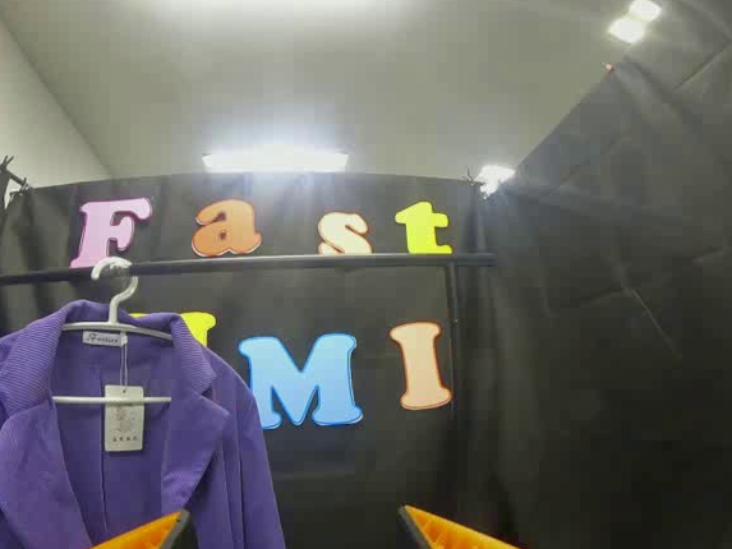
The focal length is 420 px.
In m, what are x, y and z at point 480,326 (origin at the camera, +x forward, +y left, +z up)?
(1.311, -0.383, -0.183)

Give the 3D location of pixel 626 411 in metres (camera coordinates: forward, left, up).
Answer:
(0.729, -0.594, -0.308)

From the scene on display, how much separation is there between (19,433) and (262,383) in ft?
2.927

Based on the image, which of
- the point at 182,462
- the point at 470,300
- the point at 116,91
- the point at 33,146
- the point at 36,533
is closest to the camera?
the point at 36,533

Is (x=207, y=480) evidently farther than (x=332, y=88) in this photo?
No

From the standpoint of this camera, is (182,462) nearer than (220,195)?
Yes

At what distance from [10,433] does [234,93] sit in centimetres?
250.1

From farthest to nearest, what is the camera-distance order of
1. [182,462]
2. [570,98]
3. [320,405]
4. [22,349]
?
[570,98] → [320,405] → [182,462] → [22,349]

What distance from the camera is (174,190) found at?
135.5 cm

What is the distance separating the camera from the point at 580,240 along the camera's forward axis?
96.1 centimetres

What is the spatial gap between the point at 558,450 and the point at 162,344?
96.5 centimetres

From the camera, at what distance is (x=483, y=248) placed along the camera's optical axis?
4.812 ft

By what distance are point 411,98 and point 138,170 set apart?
7.051 ft

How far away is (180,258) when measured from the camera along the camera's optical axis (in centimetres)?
125.1

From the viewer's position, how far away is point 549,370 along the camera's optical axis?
1.009 meters

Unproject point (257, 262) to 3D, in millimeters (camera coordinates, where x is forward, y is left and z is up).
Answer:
(471, 126, 18)

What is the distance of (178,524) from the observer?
11.1 centimetres

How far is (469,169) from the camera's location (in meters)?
3.247

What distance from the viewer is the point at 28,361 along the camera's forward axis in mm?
306

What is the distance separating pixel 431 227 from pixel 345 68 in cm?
138.1

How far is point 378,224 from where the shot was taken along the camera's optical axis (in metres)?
1.466

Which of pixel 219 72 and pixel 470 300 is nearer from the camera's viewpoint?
pixel 470 300

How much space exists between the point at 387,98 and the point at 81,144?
2038mm
